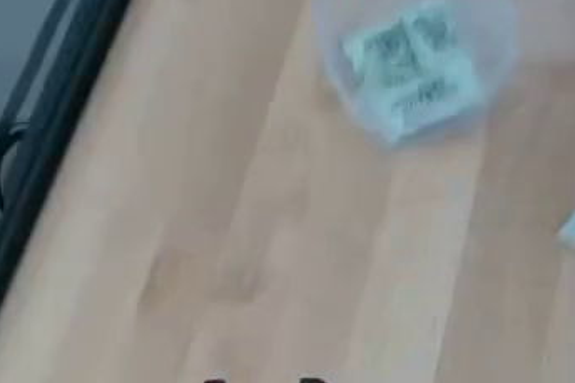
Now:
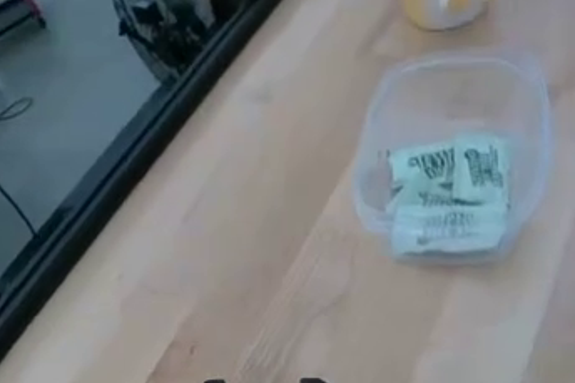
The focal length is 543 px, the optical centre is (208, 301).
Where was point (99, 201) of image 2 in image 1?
[53, 134]
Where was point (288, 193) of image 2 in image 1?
[234, 93]
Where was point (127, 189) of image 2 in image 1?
[77, 115]
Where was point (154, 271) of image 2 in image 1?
[123, 195]
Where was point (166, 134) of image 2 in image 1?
[102, 49]
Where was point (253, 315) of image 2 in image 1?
[223, 220]
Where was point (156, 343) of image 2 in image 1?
[140, 263]
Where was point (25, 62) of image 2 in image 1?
out of view
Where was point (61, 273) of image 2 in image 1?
[34, 212]
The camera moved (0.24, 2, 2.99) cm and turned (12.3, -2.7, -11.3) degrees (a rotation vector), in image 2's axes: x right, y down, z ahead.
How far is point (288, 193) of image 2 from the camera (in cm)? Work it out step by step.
In image 1: (234, 93)
Lens distortion: small
With the camera's turn undone = (234, 93) rotated by (-12.3, 2.7, 11.3) degrees = (285, 228)
Parallax in y = 228 − 193 = 35 px
Pixels from centre = 228 − 301 = -73 px
Depth = (focal length × move down − pixels from centre × move ahead) ÷ parallax = (543 × 2 − (-73) × 2.99) ÷ 35 = (1086 − (-218.27)) ÷ 35 = 1304.27 ÷ 35 = 37.3 cm
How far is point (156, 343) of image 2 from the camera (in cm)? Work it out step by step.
In image 1: (140, 263)
Lens distortion: small
With the camera's turn undone = (140, 263) rotated by (-12.3, 2.7, 11.3) degrees = (163, 369)
Parallax in y = 369 − 343 = 26 px
Pixels from centre = 369 − 301 = 68 px
Depth = (focal length × move down − pixels from centre × move ahead) ÷ parallax = (543 × 2 − 68 × 2.99) ÷ 26 = (1086 − 203.32) ÷ 26 = 882.68 ÷ 26 = 33.9 cm
